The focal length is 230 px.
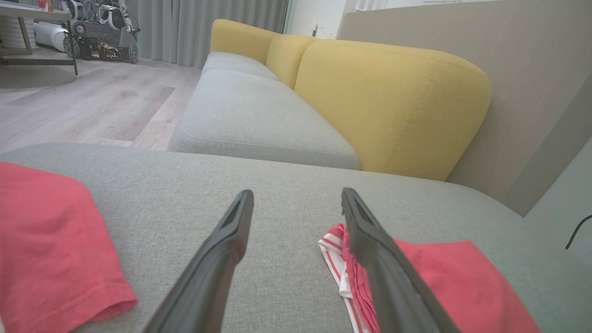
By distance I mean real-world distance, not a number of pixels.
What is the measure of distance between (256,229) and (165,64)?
351.5 centimetres

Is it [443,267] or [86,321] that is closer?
[86,321]

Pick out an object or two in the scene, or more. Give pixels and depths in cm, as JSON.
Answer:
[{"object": "yellow backrest", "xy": [393, 101], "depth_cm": 67.4}]

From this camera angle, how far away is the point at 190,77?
262.6 cm

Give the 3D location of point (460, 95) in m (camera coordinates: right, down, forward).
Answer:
(0.457, -0.227, 0.613)

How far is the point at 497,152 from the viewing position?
67.3 cm

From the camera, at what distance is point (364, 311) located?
202 mm

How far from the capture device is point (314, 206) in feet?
1.095

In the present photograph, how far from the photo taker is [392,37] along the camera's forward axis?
1159mm

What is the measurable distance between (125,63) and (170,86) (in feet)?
3.109

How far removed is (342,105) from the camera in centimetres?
93.8

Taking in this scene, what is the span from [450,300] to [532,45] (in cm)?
82.2

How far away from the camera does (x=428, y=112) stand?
2.032 feet

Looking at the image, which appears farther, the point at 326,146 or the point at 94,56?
the point at 94,56

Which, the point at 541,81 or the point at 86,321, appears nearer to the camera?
the point at 86,321

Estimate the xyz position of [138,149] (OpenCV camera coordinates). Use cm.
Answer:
(-28.4, -4.9, 40.0)

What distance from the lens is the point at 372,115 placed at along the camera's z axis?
754 mm

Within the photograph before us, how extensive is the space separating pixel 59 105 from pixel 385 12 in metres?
1.922
